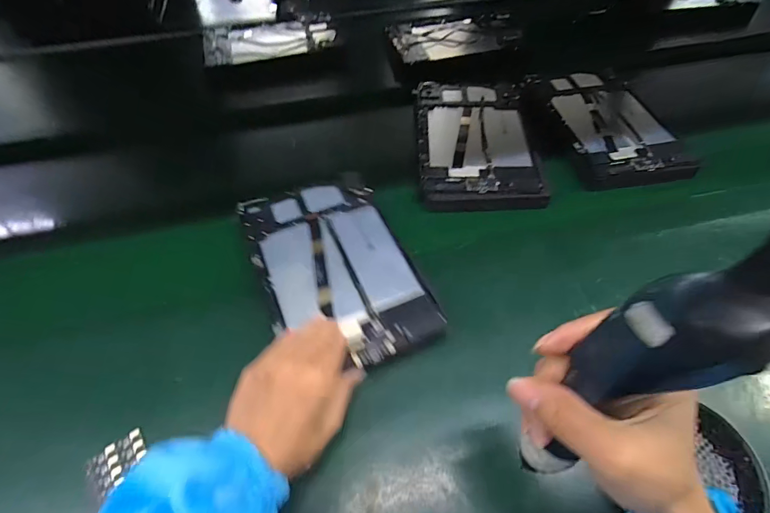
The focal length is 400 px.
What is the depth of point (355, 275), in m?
0.404
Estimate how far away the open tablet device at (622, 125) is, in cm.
55.7
